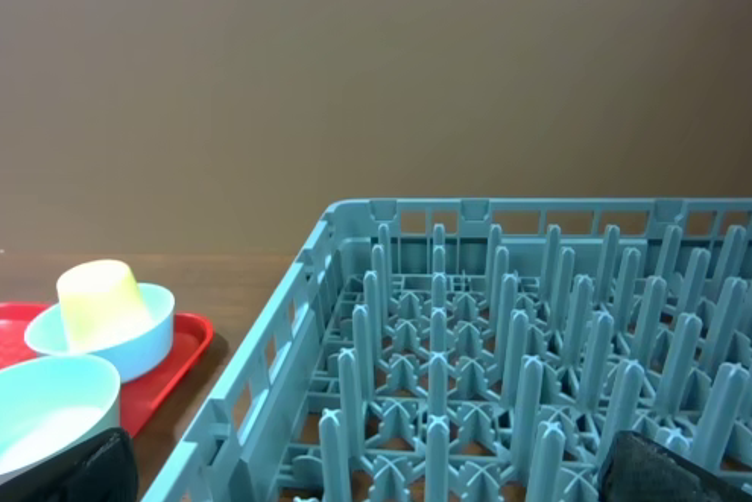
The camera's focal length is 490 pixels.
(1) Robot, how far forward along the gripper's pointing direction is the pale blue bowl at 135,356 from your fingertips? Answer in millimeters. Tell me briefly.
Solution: 260 mm from the fingertips.
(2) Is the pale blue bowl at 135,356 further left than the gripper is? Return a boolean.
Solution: True
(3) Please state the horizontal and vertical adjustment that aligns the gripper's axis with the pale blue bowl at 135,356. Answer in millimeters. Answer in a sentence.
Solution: Move the gripper 193 mm to the left and 156 mm down.
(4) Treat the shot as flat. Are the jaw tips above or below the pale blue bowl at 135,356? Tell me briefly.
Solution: The jaw tips appear below the pale blue bowl at 135,356 in the shot.
